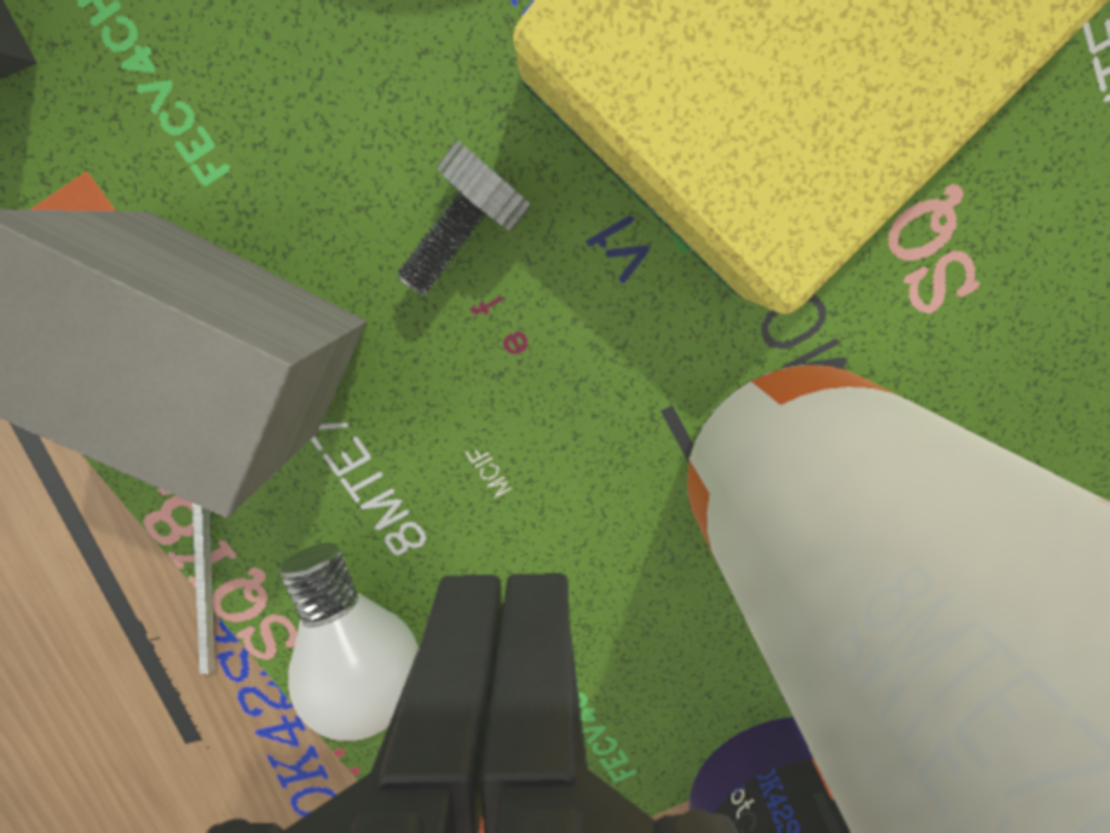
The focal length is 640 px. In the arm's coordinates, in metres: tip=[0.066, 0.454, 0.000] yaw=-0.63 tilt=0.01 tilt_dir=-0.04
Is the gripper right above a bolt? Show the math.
Bolt: pixel (462, 216)
Where the gripper would land: (517, 488)
Offset right in the picture ≈ -0.007 m
Offset up in the picture ≈ 0.064 m
Picture right, in the arm's axes = (cos(yaw), sin(yaw)) = (cos(-0.63), sin(-0.63)) = (0.808, -0.589)
Picture up, in the arm's axes = (-sin(yaw), cos(yaw)) = (0.589, 0.808)
Move = offset right × picture right + offset up × picture up = -0.007 × (0.808, -0.589) + 0.064 × (0.589, 0.808) = (0.032, 0.056) m
Target = tip + move = (0.066, 0.454) + (0.032, 0.056) = (0.098, 0.510) m
Distance to move = √(0.032² + 0.056²) = 0.064 m
Lined up (within 0.02 m)? 0.064 ≥ 0.02, so no
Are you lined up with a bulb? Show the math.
Bulb: pixel (342, 649)
Where the gripper would land: (517, 488)
Offset right in the picture ≈ -0.039 m
Offset up in the picture ≈ -0.027 m
Picture right, in the arm's axes = (cos(yaw), sin(yaw)) = (cos(-0.63), sin(-0.63)) = (0.808, -0.589)
Picture up, in the arm's axes = (-sin(yaw), cos(yaw)) = (0.589, 0.808)
Move = offset right × picture right + offset up × picture up = -0.039 × (0.808, -0.589) + (-0.027) × (0.589, 0.808) = (-0.047, 0.001) m
Target = tip + move = (0.066, 0.454) + (-0.047, 0.001) = (0.019, 0.455) m
Distance to move = √((-0.047)² + 0.001²) = 0.047 m
Lined up (within 0.02 m)? 0.047 ≥ 0.02, so no
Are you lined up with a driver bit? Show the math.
Driver bit: pixel (203, 589)
Where the gripper would land: (517, 488)
Offset right in the picture ≈ -0.080 m
Offset up in the picture ≈ -0.023 m
Picture right, in the arm's axes = (cos(yaw), sin(yaw)) = (cos(-0.63), sin(-0.63)) = (0.808, -0.589)
Picture up, in the arm's axes = (-sin(yaw), cos(yaw)) = (0.589, 0.808)
Move = offset right × picture right + offset up × picture up = -0.080 × (0.808, -0.589) + (-0.023) × (0.589, 0.808) = (-0.078, 0.029) m
Target = tip + move = (0.066, 0.454) + (-0.078, 0.029) = (-0.012, 0.483) m
Distance to move = √((-0.078)² + 0.029²) = 0.083 m
Lined up (within 0.02 m)? 0.083 ≥ 0.02, so no
